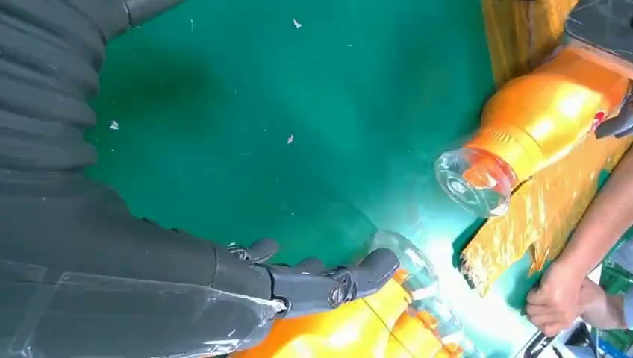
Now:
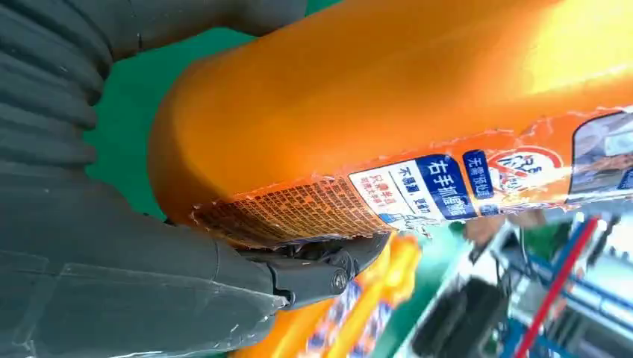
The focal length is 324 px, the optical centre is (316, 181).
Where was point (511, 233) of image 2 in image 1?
[582, 326]
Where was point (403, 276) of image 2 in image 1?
out of view
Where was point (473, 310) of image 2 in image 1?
out of view
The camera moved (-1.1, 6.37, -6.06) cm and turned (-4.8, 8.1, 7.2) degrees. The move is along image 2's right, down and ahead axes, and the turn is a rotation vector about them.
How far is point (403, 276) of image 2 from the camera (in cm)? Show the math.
Match in image 1: out of view, so can't triangulate
Depth by eye ≈ 45.2 cm
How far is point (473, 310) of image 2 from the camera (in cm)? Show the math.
Match in image 1: out of view, so can't triangulate
Depth by eye ≈ 86.9 cm
